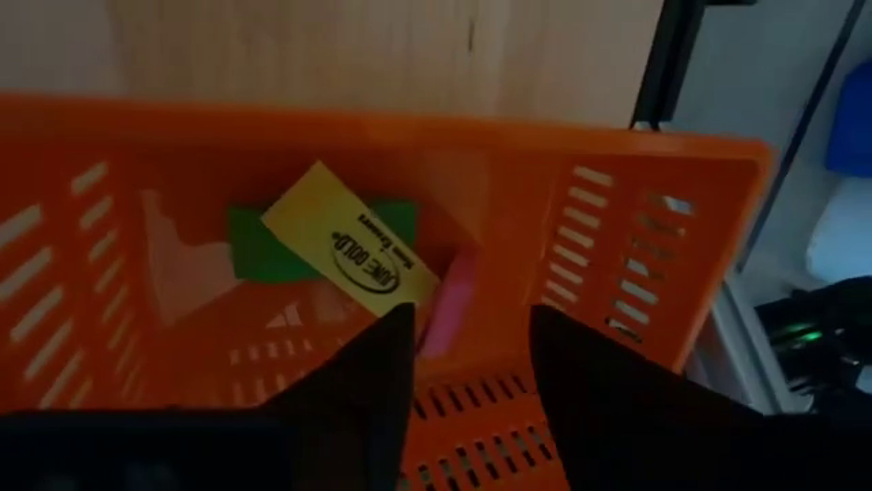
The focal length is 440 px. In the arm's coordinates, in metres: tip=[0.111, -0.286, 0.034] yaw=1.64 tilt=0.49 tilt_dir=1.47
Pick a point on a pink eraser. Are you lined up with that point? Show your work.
Pink eraser: pixel (453, 302)
Going straight down, the gripper lands at: (421, 271)
Error right in the image ≈ 0.012 m
Error up in the image ≈ -0.015 m
Image right, in the arm's axes = (cos(yaw), sin(yaw)) = (cos(1.64), sin(1.64)) = (-0.069, 0.998)
Image up, in the arm's axes = (-sin(yaw), cos(yaw)) = (-0.998, -0.069)
Move = error right * image right + error up * image up = 0.012 * (-0.069, 0.998) + (-0.015) * (-0.998, -0.069) = (0.014, 0.013) m
Target = tip + move = (0.111, -0.286) + (0.014, 0.013) = (0.125, -0.273) m
Distance to move = sqrt(0.014^2 + 0.013^2) = 0.019 m
Lined up (within 0.02 m)? 0.019 < 0.02, so yes
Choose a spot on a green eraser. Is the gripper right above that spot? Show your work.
Green eraser: pixel (265, 259)
Going straight down, the gripper lands at: (421, 271)
Error right in the image ≈ -0.043 m
Error up in the image ≈ 0.010 m
Image right, in the arm's axes = (cos(yaw), sin(yaw)) = (cos(1.64), sin(1.64)) = (-0.069, 0.998)
Image up, in the arm's axes = (-sin(yaw), cos(yaw)) = (-0.998, -0.069)
Move = error right * image right + error up * image up = -0.043 * (-0.069, 0.998) + 0.010 * (-0.998, -0.069) = (-0.007, -0.044) m
Target = tip + move = (0.111, -0.286) + (-0.007, -0.044) = (0.104, -0.330) m
Distance to move = sqrt((-0.007)^2 + (-0.044)^2) = 0.045 m
Lined up (within 0.02 m)? 0.045 >= 0.02, so no
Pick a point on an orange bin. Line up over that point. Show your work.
Orange bin: pixel (601, 213)
Going straight down, the gripper lands at: (421, 271)
Error right in the image ≈ 0.055 m
Error up in the image ≈ 0.015 m
Image right, in the arm's axes = (cos(yaw), sin(yaw)) = (cos(1.64), sin(1.64)) = (-0.069, 0.998)
Image up, in the arm's axes = (-sin(yaw), cos(yaw)) = (-0.998, -0.069)
Move = error right * image right + error up * image up = 0.055 * (-0.069, 0.998) + 0.015 * (-0.998, -0.069) = (-0.019, 0.054) m
Target = tip + move = (0.111, -0.286) + (-0.019, 0.054) = (0.092, -0.232) m
Distance to move = sqrt((-0.019)^2 + 0.054^2) = 0.057 m
Lined up before moving (within 0.02 m)? 0.057 >= 0.02, so no
